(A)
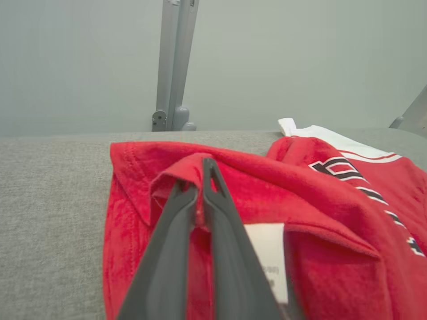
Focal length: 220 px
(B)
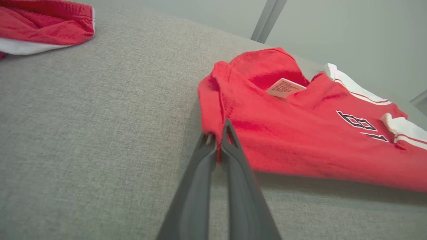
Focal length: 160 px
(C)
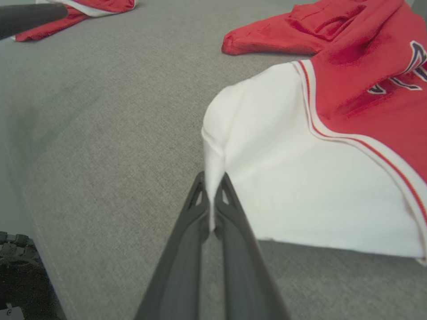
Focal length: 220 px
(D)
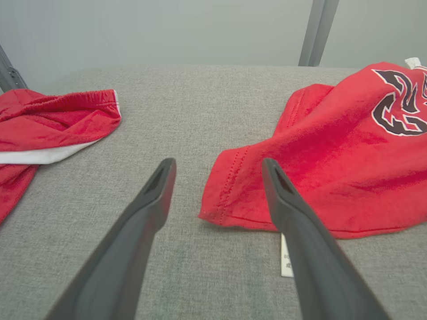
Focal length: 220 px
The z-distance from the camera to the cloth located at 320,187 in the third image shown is 14.4 cm.
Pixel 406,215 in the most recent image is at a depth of 15.0 cm.
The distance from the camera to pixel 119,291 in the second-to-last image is 13.3 cm.
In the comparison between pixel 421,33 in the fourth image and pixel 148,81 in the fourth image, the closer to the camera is pixel 148,81 in the fourth image.
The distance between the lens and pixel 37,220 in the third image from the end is 8.9 cm.
